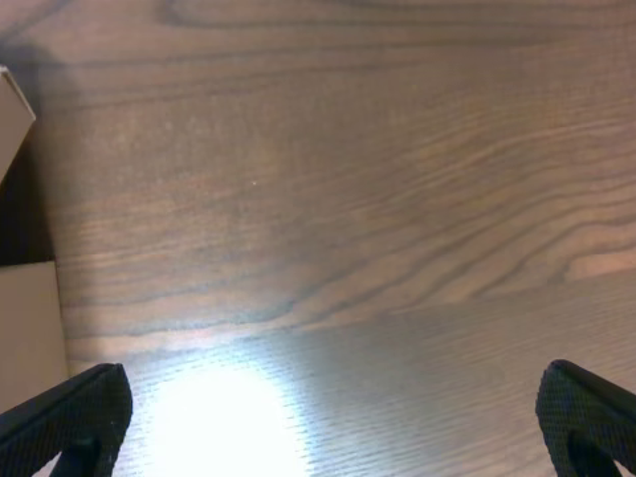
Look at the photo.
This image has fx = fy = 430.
So how far away from us is the surface at (469, 422) in this picture? Report lengths in centimeters. 35.1 centimetres.
Report the depth value at the surface at (273, 200). Report lengths in centimeters. Roughly 33.5 centimetres from the viewpoint.
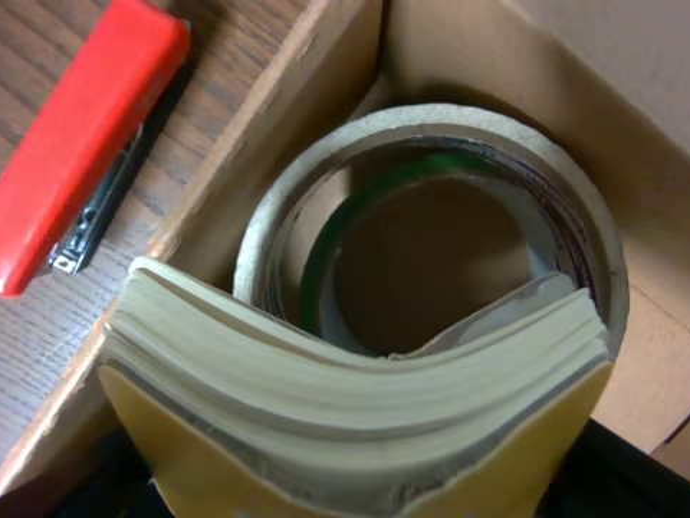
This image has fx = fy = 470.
So how far away from us is the surface at (670, 64) in this picture? Report lengths in centimeters. 8.1 centimetres.
Report the depth value at the surface at (624, 487). Report lengths in centimeters. Roughly 5.9 centimetres from the viewpoint.
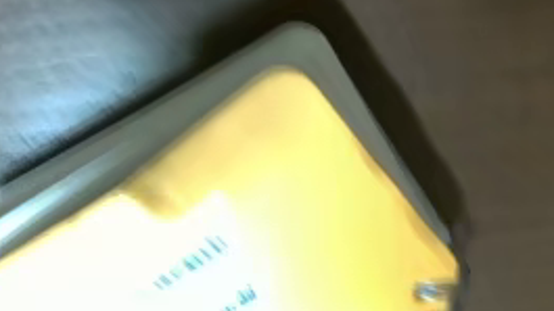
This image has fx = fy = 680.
So how far away from us is the surface at (172, 19) in this picture? Report lengths in centimeters. 13.0 centimetres.
Report the depth value at the surface at (11, 266). Report lengths in centimeters. Roughly 13.0 centimetres from the viewpoint.
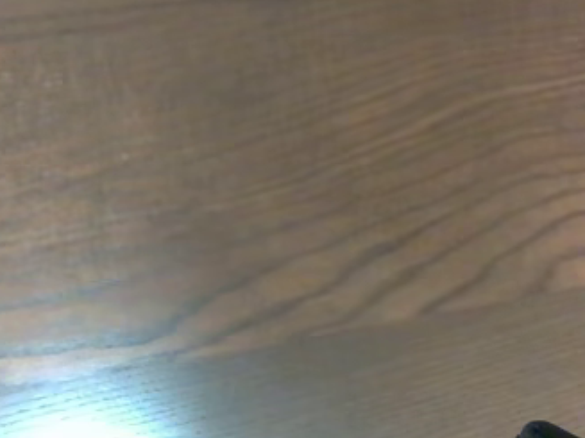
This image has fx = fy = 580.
So how far away from us is the surface at (471, 63) in this picture? Report lengths in centimeters. 35.4 centimetres.
Report the depth value at the surface at (330, 156). Report lengths in centimeters. Roughly 34.1 centimetres from the viewpoint.
